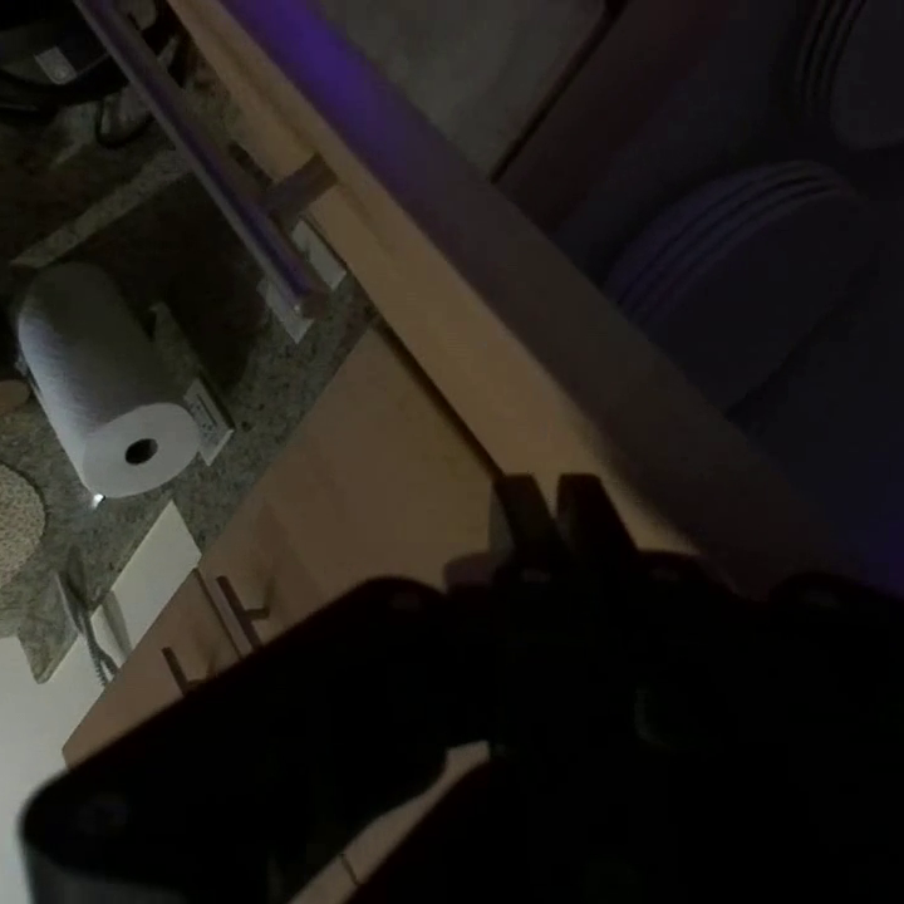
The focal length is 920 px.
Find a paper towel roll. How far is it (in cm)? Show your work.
Location: (111, 399)
Edge pixels: (39, 276), (157, 486)
Span in pixels = sqrt((157 - 39)^2 + (486 - 276)^2) = 241 px
True span: about 30.4 cm
Distance = focal length * true span / span in pixels = 920 * 30.4 / 241 = 116.0 cm
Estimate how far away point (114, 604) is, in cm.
136.3
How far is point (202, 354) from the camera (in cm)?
123.7
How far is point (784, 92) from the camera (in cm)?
59.1
